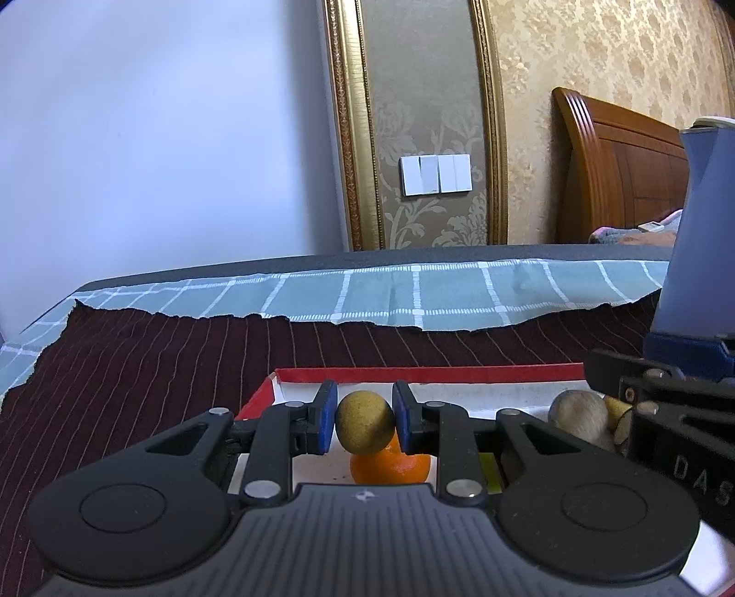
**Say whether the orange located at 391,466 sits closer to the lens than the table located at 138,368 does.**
yes

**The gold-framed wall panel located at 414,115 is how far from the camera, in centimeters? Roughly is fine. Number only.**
67

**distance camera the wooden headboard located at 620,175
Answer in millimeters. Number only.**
777

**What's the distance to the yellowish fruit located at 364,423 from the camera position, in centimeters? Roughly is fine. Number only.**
13

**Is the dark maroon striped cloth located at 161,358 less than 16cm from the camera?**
no

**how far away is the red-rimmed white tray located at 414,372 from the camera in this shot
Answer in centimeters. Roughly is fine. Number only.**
22

